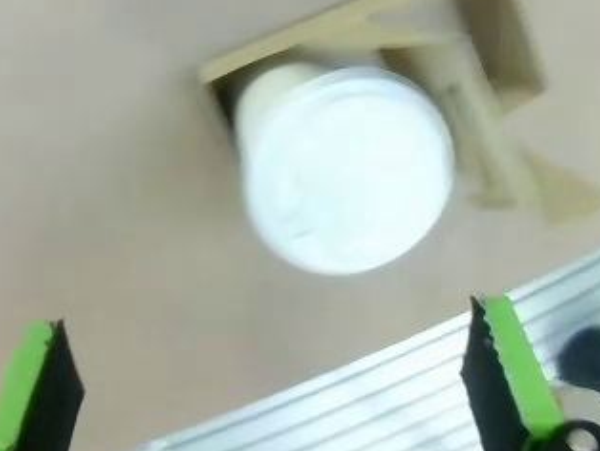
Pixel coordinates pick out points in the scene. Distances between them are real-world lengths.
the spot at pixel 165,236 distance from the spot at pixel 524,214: 26.6 cm
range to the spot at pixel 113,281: 46.0 cm
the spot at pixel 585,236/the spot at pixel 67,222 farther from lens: the spot at pixel 585,236
